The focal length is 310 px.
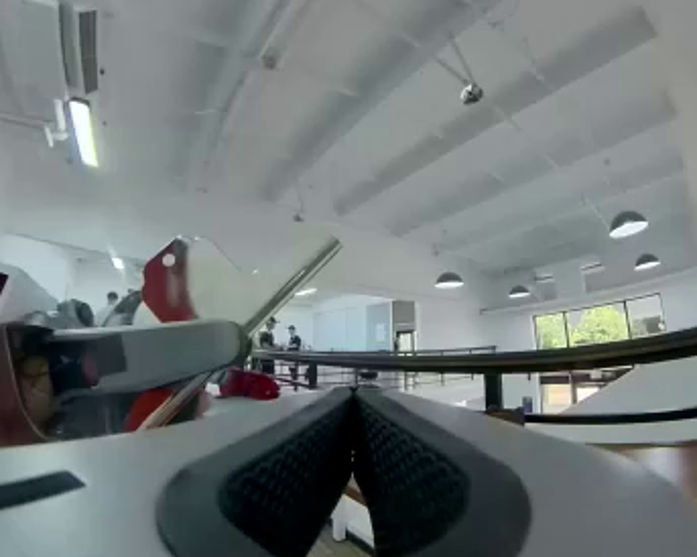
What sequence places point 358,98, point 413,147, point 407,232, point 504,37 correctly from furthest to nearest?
point 407,232, point 413,147, point 358,98, point 504,37

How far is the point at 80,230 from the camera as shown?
12.871 feet

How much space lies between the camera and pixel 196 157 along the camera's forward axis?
358.5 cm

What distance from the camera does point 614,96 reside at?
2.557 m

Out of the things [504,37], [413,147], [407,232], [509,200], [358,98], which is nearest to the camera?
[504,37]

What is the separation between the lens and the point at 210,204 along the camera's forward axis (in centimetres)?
465.9

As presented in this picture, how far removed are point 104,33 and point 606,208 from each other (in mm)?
7699

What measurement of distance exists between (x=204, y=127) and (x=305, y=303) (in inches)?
157.64

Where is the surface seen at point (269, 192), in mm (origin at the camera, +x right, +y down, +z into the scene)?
(-1334, -1414, 4885)

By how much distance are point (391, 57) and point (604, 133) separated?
127.65 inches

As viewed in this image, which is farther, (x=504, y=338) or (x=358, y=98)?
(x=504, y=338)

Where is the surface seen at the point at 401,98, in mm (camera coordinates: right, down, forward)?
(597, -2017, 3051)

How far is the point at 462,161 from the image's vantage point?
13.556 feet

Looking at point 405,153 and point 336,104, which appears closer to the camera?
point 336,104

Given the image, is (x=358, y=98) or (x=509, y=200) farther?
(x=509, y=200)

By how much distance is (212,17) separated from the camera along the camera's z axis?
1.891m

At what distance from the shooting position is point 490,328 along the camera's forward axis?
6.715 meters

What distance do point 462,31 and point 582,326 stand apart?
23.366ft

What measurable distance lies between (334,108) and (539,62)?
234.3 cm

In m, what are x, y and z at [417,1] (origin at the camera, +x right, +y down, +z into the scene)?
(0.564, -2.248, 1.857)

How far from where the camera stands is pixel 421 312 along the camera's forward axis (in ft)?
20.269

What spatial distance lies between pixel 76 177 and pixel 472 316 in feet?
26.148

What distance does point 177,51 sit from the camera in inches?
86.03
